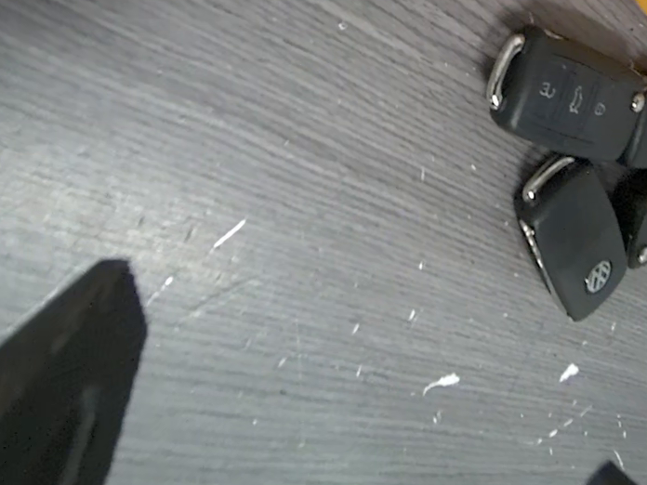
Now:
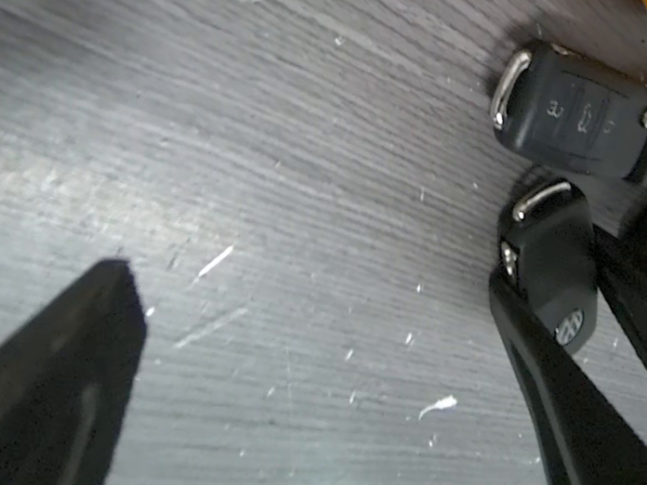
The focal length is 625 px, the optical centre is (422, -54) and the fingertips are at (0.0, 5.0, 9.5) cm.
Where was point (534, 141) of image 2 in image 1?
[528, 120]
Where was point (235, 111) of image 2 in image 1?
[247, 90]
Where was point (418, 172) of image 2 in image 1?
[418, 153]
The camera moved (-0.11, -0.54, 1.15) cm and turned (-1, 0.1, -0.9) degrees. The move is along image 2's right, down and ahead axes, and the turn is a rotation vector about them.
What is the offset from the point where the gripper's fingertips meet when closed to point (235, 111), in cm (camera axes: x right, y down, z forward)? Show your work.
Match in image 1: (247, 90)
Lens distortion: small
Without the rotation = (247, 90) rotated by (1, -0.1, 0.9) degrees = (244, 76)
Parallax in y = 76 - 111 = -35 px
Pixels from centre = 76 - (-54) = 130 px
Depth = (focal length × move down - pixels from centre × move ahead) / parallax = (625 × (-0.54) - 130 × 1.15) / (-35) = (-337.5 - 149.5) / (-35) = -487 / (-35) = 13.9 cm
Right of the camera ≈ -4.2 cm
Down from the camera ≈ 3.4 cm
Offset = (right, down, depth) - fingertips = (-4.2, 3.4, 13.9) - (0.0, 5.0, 9.5) = (-4.2, -1.6, 4.4) cm
Between the fingers? no
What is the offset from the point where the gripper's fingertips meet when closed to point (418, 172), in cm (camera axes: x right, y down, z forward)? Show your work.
Match in image 1: (418, 153)
Lens distortion: small
Without the rotation = (418, 153) rotated by (1, -0.1, 0.9) degrees = (414, 141)
Parallax in y = 141 - 172 = -31 px
Pixels from centre = 141 - (-54) = 195 px
Depth = (focal length × move down - pixels from centre × move ahead) / parallax = (625 × (-0.54) - 195 × 1.15) / (-31) = (-337.5 - 224.25) / (-31) = -561.75 / (-31) = 18.1 cm
Right of the camera ≈ -0.1 cm
Down from the camera ≈ 6.1 cm
Offset = (right, down, depth) - fingertips = (-0.1, 6.1, 18.1) - (0.0, 5.0, 9.5) = (-0.1, 1.1, 8.6) cm
Between the fingers? no
